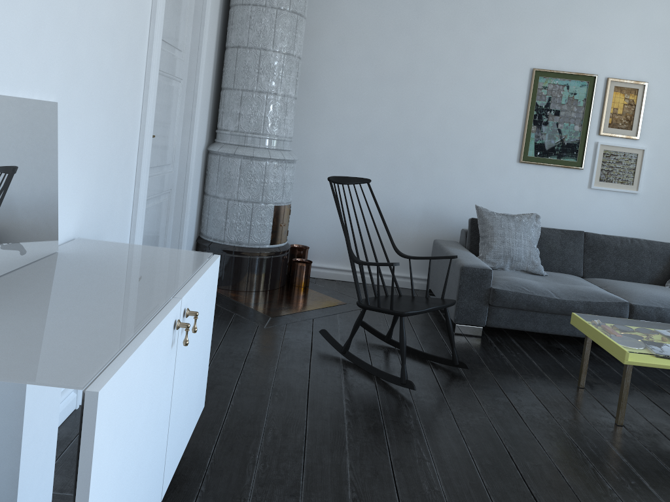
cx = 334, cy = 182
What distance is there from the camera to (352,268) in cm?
329

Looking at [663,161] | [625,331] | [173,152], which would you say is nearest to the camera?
[173,152]

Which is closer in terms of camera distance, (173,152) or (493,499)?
(493,499)

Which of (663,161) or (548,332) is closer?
(548,332)

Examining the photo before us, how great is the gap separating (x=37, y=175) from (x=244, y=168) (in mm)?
2500

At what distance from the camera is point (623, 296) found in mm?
4087

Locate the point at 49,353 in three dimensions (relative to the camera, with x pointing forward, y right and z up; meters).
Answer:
(7.64, -3.79, -2.27)

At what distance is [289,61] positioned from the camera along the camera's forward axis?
14.4ft

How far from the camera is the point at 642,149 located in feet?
16.4

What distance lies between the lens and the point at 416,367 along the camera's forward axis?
129 inches

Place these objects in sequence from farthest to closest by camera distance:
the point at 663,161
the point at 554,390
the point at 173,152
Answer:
the point at 663,161 → the point at 173,152 → the point at 554,390

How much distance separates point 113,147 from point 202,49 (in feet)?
4.98

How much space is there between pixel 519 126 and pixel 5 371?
685 cm

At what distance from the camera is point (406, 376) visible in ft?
9.58

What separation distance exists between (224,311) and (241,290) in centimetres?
51

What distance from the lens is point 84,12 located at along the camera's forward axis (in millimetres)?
2060

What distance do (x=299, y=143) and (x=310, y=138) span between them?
3.9 inches

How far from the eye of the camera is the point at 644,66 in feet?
16.3

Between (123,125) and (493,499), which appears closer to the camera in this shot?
(493,499)

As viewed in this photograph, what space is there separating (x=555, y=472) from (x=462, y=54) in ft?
11.3

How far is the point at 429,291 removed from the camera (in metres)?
4.94

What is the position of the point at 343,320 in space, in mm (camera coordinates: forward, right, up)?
(3949, 61, -948)

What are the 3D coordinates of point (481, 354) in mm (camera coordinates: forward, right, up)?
(3600, 914, -1077)
